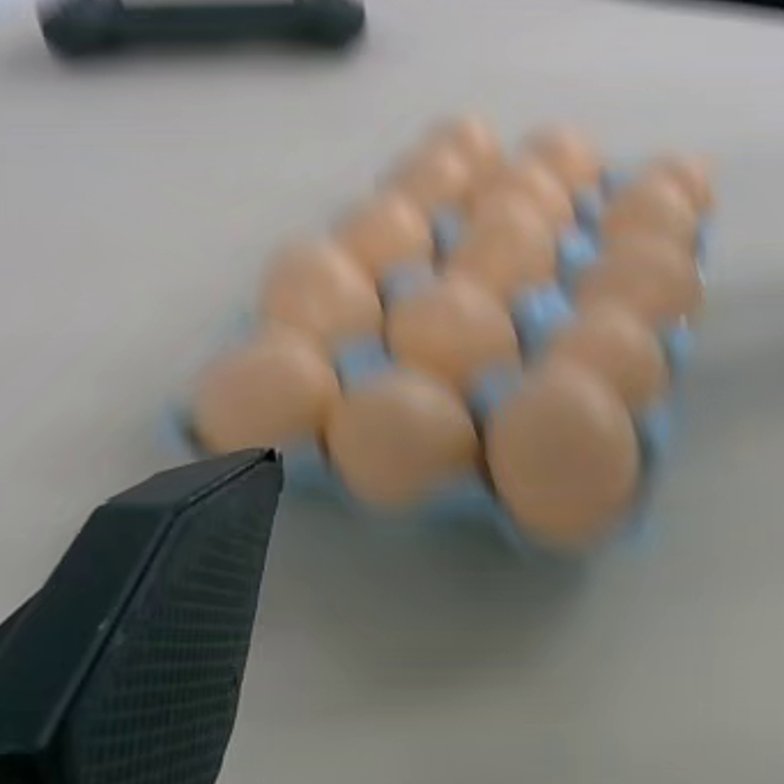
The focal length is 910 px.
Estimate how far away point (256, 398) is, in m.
0.239
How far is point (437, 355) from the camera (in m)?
0.268
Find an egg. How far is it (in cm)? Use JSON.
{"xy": [559, 435], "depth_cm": 22.3}
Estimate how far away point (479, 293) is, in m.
0.288
